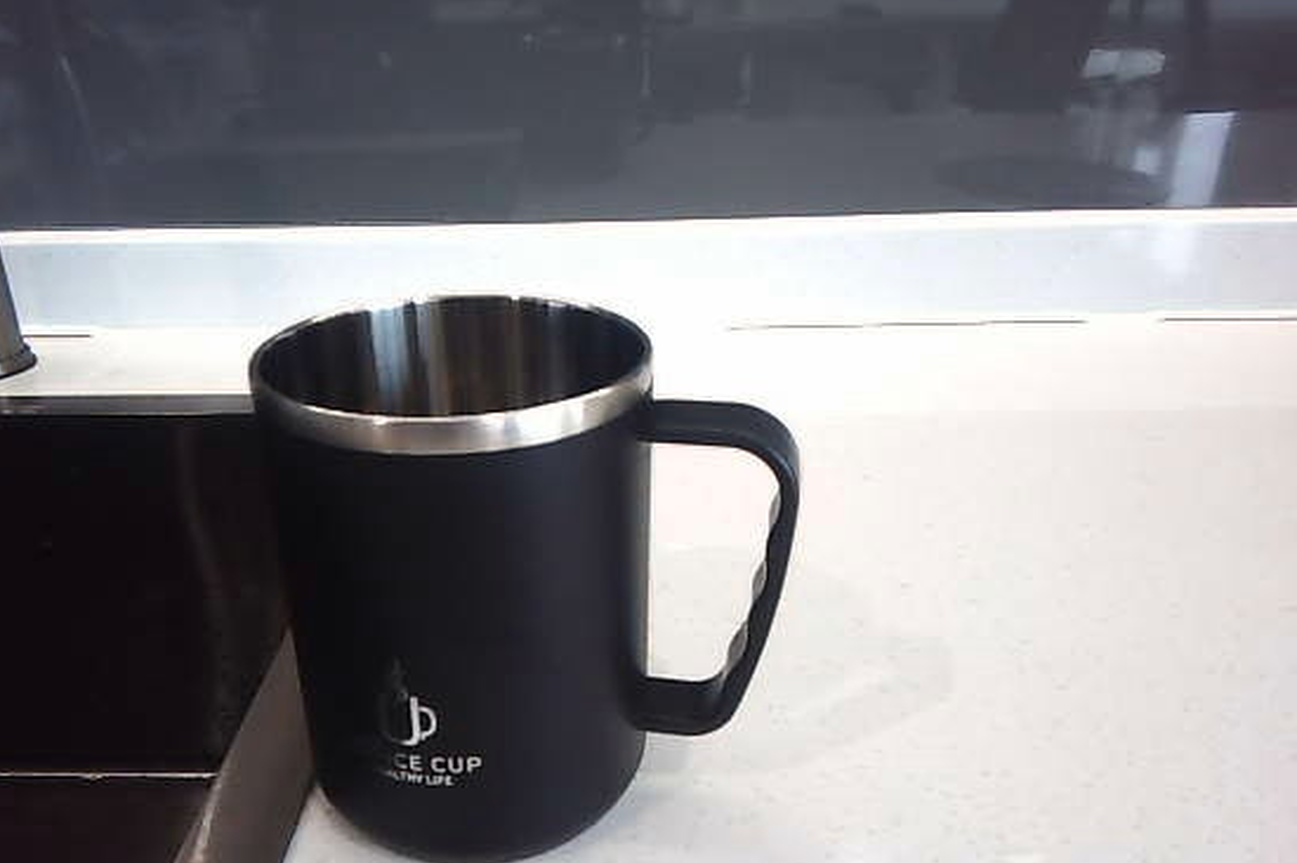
Query: What's the z-distance of the sink from the camera? Tell me briefly.
Result: Maybe 0.530 m.
Query: 0.072 m wide hole, the mug pass or not
Return a boolean.
Result: false
